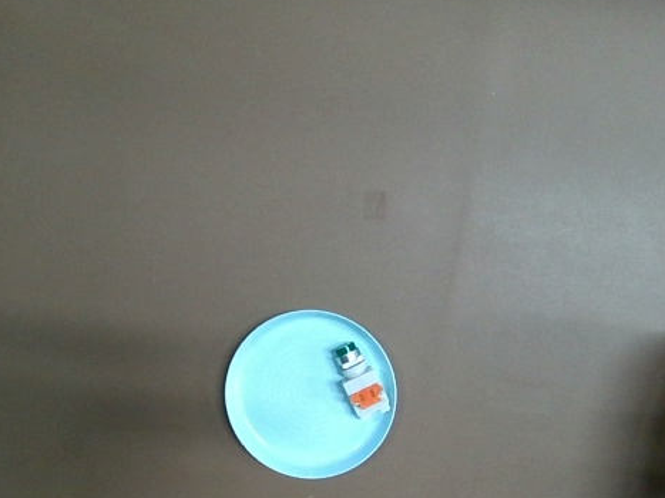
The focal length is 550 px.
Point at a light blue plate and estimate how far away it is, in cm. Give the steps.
Pixel: (291, 413)
Endpoints: (225, 394), (396, 394)
Span in the image = 396 - 225 = 171 px
Physical span ≈ 18.5 cm
Depth = focal length · physical span / span in the image = 550 · 18.5 / 171 = 59.5 cm
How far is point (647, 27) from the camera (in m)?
0.56
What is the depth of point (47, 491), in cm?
63.2
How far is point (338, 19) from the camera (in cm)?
56.8
